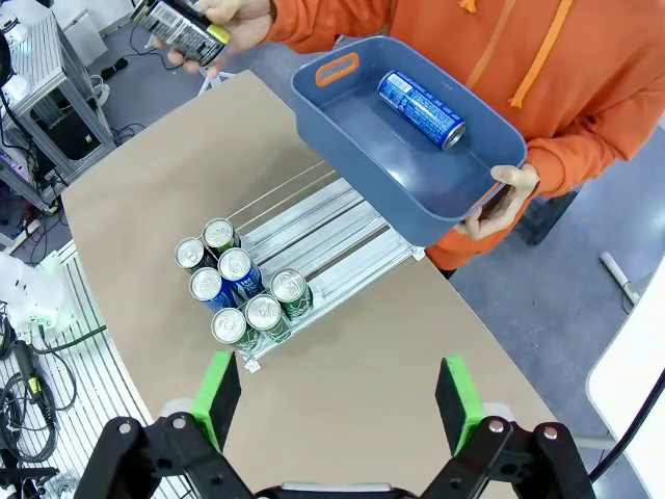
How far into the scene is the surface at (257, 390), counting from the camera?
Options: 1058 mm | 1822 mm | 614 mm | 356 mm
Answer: 614 mm
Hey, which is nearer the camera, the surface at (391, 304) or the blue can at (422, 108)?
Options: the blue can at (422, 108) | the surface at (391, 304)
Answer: the blue can at (422, 108)
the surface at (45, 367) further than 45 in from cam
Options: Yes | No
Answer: No
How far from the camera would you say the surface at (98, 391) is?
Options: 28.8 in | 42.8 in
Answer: 28.8 in
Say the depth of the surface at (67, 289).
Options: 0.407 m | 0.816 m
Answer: 0.816 m
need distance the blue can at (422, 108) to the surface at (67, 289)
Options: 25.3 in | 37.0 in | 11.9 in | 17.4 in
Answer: 37.0 in
